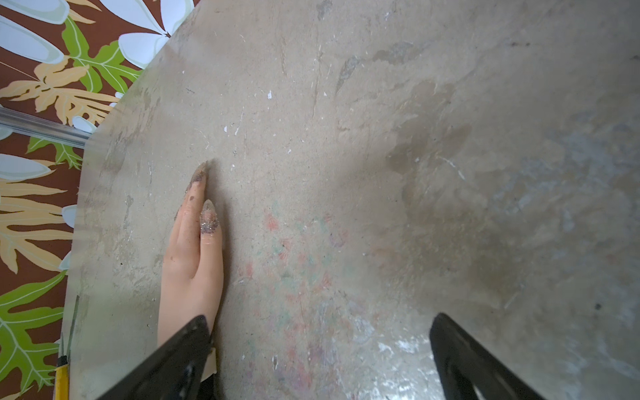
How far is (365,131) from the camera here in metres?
0.165

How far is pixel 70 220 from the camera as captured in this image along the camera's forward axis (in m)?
0.612

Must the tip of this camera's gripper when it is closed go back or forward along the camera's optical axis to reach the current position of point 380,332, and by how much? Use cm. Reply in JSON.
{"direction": "forward", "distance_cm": 4.7}

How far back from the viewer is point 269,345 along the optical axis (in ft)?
0.618

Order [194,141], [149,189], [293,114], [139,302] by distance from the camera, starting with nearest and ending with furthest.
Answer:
[293,114] < [194,141] < [139,302] < [149,189]

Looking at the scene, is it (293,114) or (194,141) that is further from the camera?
(194,141)

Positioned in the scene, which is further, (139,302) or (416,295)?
(139,302)

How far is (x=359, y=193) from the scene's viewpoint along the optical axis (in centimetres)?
16.2

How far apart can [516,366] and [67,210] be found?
0.930 meters

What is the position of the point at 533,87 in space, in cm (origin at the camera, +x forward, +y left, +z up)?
(11.7, -11.2, 5.5)

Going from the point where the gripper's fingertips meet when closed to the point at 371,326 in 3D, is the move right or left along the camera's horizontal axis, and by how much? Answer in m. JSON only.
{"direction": "right", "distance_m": 0.034}

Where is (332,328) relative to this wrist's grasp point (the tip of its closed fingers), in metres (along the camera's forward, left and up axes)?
(0.064, -0.010, -0.035)

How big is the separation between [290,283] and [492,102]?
0.176 metres

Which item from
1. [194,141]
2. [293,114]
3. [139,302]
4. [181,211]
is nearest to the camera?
[293,114]

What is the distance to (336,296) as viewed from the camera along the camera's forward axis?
162 millimetres

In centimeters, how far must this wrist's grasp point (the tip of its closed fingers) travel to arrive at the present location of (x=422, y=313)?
7.1

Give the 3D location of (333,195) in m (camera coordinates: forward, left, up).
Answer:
(0.173, -0.012, 0.003)

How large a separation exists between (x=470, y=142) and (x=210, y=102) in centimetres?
29.1

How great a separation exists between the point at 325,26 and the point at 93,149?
69.4cm

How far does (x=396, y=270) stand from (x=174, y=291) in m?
0.203

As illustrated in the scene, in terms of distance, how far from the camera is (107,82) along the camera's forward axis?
516 mm

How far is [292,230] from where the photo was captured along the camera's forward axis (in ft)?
0.624

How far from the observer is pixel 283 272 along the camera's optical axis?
0.621ft

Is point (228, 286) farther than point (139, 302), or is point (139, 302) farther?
point (139, 302)

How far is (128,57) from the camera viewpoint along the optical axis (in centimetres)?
46.6

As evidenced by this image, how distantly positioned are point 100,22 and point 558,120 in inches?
25.21

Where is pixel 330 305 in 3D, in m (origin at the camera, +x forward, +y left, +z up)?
(0.163, -0.009, -0.071)
